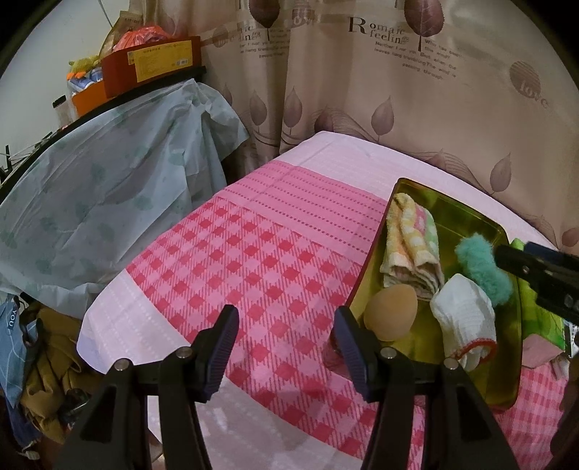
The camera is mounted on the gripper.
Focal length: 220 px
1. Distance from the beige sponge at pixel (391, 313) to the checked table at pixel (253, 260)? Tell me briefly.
approx 14.0 centimetres
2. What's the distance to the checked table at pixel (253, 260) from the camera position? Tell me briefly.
Roughly 22.4 centimetres from the viewpoint.
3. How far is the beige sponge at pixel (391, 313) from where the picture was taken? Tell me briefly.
Roughly 14.1 centimetres from the viewpoint.
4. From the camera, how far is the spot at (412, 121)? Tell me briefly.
It's 34.0 centimetres away.
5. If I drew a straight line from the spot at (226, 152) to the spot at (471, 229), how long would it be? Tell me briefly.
Just about 79.3 centimetres.
